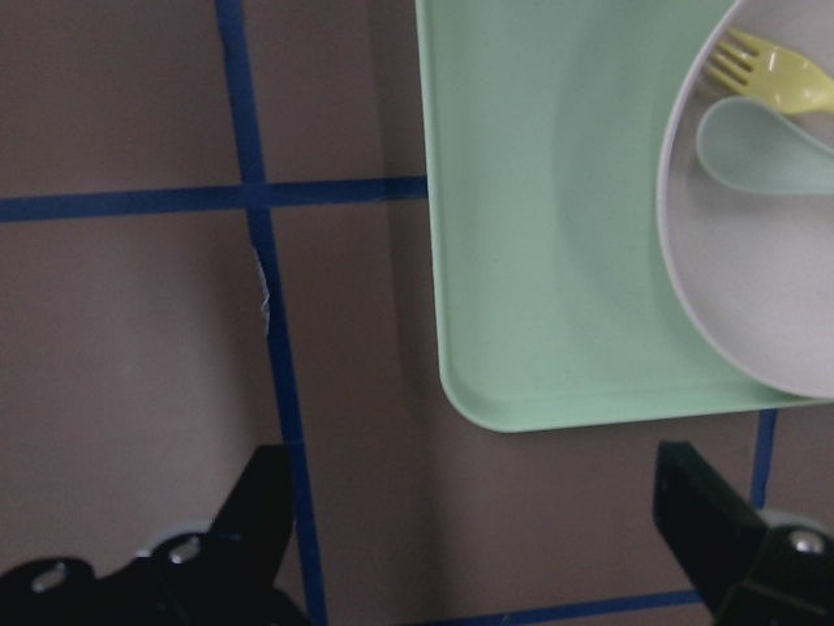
Operator: How far vertically does the fork sit from the gripper's forward line, in the gripper's own frame?
Robot: 11.3 cm up
Operator: Exercise: find the lateral displacement from the fingertips to the fork.
Robot: 13.1 cm right
Operator: Tell me if the tray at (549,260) is further right than the fingers. Return a boolean.
Robot: True
Operator: What's the camera depth reading for the tray?
Robot: 27.2 cm
Operator: Which way should I jog the tool to line it up with the plate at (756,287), left or right?
Robot: Right
Operator: How far away along the pointing direction is the fork from the gripper fingertips?
Robot: 12.3 cm
